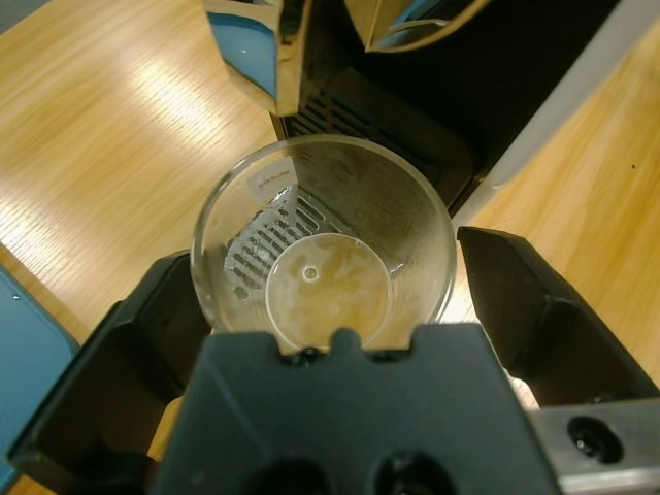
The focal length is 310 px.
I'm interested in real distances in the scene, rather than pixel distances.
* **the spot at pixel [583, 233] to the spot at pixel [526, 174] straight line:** 2.2 in
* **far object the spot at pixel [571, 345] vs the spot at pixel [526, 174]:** the spot at pixel [526, 174]
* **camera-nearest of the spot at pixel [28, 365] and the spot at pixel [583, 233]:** the spot at pixel [28, 365]
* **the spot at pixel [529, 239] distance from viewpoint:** 8.0 in
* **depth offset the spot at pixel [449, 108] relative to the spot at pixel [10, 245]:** -4.8 in
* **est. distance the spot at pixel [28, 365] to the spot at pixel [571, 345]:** 10.1 in
